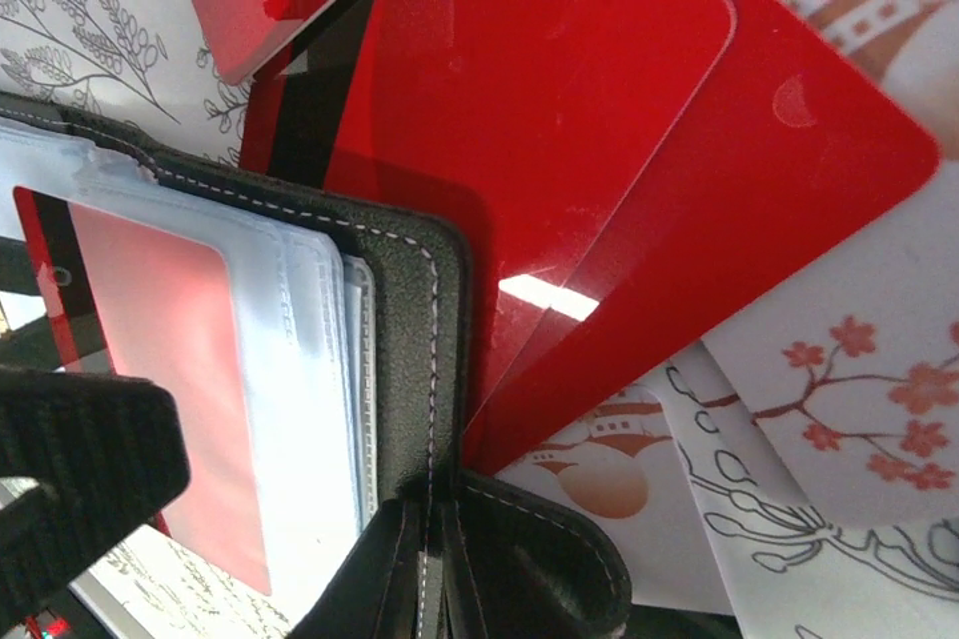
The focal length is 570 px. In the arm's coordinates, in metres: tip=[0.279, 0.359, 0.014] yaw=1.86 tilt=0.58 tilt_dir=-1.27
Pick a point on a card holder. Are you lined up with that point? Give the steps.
Card holder: at (560, 558)
Spot straight below the gripper: (439, 528)
Gap right in the image ≈ 0.020 m
Gap up in the image ≈ 0.003 m
Image right, in the arm's axes = (cos(yaw), sin(yaw)) = (cos(1.86), sin(1.86)) = (-0.285, 0.958)
Image up, in the arm's axes = (-sin(yaw), cos(yaw)) = (-0.958, -0.285)
Move = gap right * image right + gap up * image up = 0.020 * (-0.285, 0.958) + 0.003 * (-0.958, -0.285) = (-0.009, 0.018) m
Goal = tip + move = (0.279, 0.359) + (-0.009, 0.018) = (0.270, 0.377) m
Length of the move = sqrt((-0.009)^2 + 0.018^2) = 0.02012 m
Lined up (within 0.02 m)? 0.02012 >= 0.02, so no
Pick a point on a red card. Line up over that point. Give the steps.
Red card: at (517, 103)
Spot straight below the gripper: (439, 528)
Gap right in the image ≈ 0.010 m
Gap up in the image ≈ 0.067 m
Image right, in the arm's axes = (cos(yaw), sin(yaw)) = (cos(1.86), sin(1.86)) = (-0.285, 0.958)
Image up, in the arm's axes = (-sin(yaw), cos(yaw)) = (-0.958, -0.285)
Move = gap right * image right + gap up * image up = 0.010 * (-0.285, 0.958) + 0.067 * (-0.958, -0.285) = (-0.067, -0.010) m
Goal = tip + move = (0.279, 0.359) + (-0.067, -0.010) = (0.212, 0.349) m
Length of the move = sqrt((-0.067)^2 + (-0.010)^2) = 0.068 m
Lined up to begin with (within 0.02 m)? 0.068 >= 0.02, so no
